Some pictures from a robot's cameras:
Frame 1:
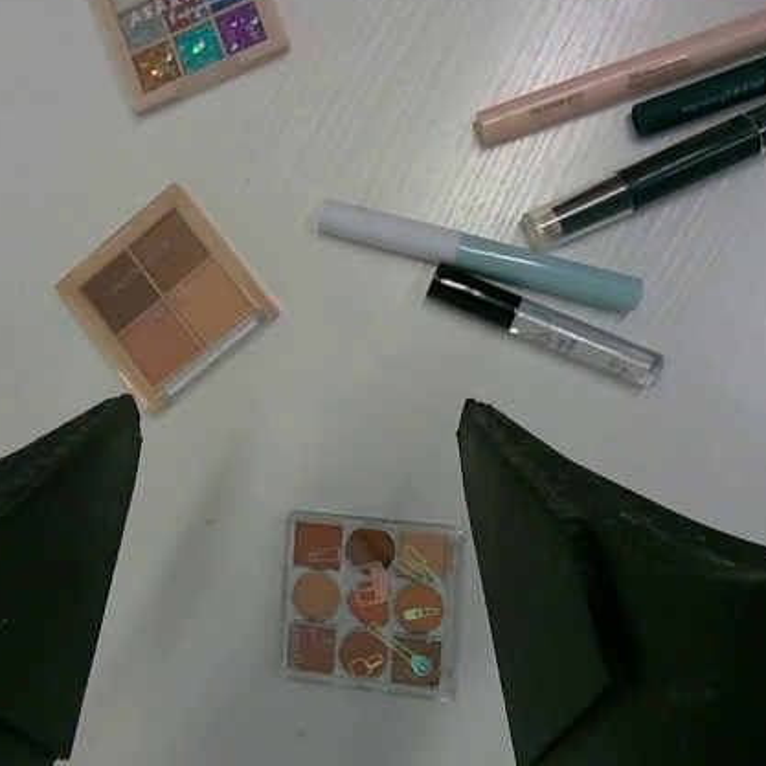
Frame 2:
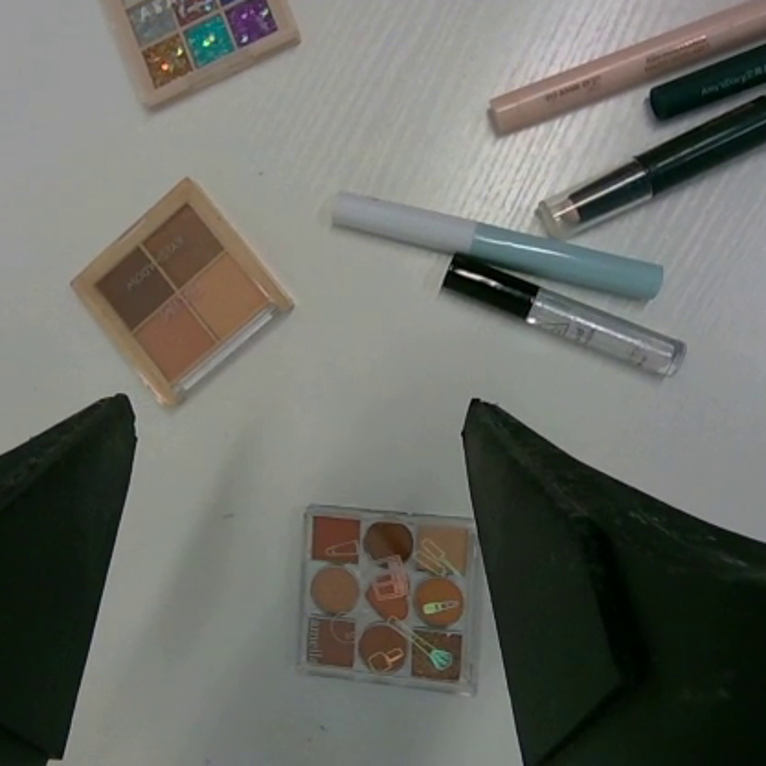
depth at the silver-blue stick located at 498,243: 0.266 m
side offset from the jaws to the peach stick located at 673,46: 0.132 m to the right
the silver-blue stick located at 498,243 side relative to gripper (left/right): right
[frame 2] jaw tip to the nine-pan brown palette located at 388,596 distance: 0.160 m
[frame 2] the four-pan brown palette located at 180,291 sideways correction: 0.053 m to the left
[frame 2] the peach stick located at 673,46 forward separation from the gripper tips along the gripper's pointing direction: 0.160 m
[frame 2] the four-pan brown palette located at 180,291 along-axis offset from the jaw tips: 0.118 m
